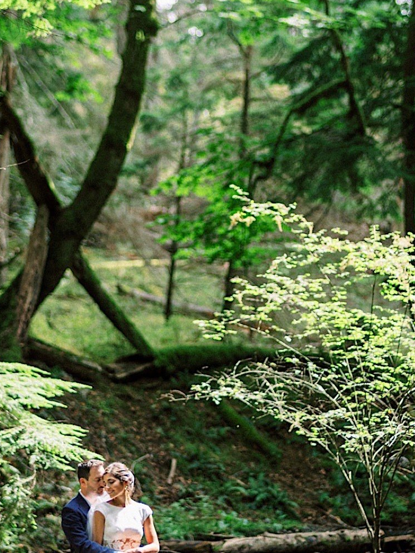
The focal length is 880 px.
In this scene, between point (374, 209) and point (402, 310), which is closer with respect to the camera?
point (402, 310)

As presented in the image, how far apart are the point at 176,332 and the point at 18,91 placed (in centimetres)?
730

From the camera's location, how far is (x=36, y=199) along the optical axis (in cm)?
1518

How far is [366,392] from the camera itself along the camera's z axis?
28.5 ft

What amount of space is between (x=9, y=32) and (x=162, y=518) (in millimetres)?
7633

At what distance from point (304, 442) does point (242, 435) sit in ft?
4.54

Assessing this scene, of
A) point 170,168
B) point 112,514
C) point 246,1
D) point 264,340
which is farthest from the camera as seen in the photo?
point 170,168

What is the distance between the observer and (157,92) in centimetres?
2826

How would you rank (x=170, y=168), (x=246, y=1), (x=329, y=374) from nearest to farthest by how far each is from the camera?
(x=329, y=374) → (x=246, y=1) → (x=170, y=168)

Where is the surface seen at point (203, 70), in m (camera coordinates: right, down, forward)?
(-0.11, -5.05, 22.07)

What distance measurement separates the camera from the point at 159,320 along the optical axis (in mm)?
21503

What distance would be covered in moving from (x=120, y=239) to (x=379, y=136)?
7.87 metres

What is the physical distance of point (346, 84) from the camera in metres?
15.9

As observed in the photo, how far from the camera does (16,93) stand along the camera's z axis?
15.6 m

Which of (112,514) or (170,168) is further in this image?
(170,168)

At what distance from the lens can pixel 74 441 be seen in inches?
315

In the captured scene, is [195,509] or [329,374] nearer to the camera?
[329,374]

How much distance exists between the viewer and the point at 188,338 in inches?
807

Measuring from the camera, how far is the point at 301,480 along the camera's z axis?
16.4 metres

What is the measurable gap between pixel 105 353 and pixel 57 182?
420cm

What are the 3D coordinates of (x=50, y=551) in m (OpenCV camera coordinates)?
(-2.23, 3.88, 12.16)

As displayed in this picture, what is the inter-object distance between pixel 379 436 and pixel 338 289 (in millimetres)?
1487

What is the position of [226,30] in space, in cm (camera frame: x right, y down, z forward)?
(42, -534, 1959)
